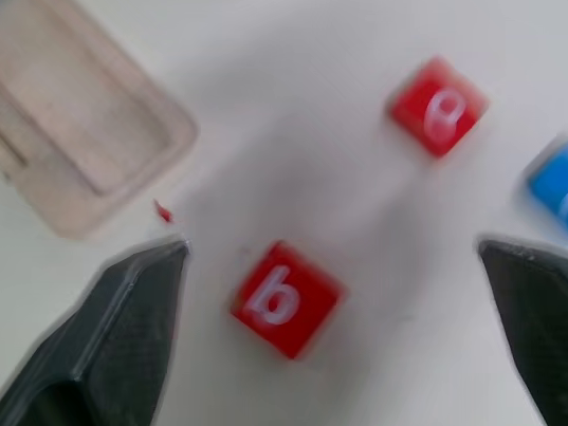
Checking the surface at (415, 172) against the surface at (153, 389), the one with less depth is the surface at (153, 389).
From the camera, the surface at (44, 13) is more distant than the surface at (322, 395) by 3.2 cm.
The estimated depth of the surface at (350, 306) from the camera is 14.3 cm.
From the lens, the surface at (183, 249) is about 9.8 cm away.
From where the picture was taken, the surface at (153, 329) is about 7.7 cm away.
